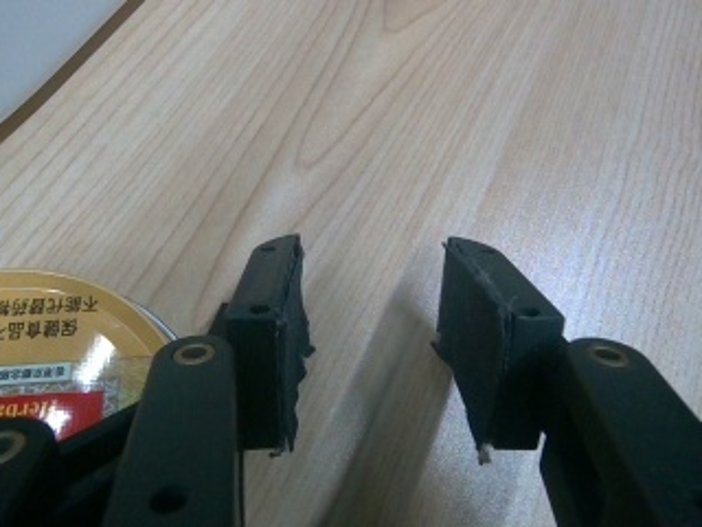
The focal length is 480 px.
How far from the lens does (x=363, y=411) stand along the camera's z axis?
10.3cm

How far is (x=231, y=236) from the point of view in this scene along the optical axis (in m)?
0.116

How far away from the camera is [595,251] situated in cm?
12.5

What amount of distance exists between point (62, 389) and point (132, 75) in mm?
96

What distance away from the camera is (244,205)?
120 millimetres

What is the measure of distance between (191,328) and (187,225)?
0.027 metres

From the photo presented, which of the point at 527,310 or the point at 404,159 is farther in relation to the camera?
the point at 404,159

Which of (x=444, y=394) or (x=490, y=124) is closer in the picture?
(x=444, y=394)

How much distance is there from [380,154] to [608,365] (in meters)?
0.083

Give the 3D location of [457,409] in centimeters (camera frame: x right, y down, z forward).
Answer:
(2.3, 3.2, 10.5)

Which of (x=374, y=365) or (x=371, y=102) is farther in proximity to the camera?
(x=371, y=102)

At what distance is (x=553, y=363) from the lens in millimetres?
71

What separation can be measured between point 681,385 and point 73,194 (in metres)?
0.153

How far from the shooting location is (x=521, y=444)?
7.6cm

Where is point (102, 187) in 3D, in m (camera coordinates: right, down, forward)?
(-0.063, -0.019, 0.118)

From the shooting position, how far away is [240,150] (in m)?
0.127

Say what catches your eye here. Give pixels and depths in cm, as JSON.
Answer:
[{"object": "round yellow candy tin", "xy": [5, 352], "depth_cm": 7.7}]

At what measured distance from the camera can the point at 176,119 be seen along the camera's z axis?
12.9 centimetres
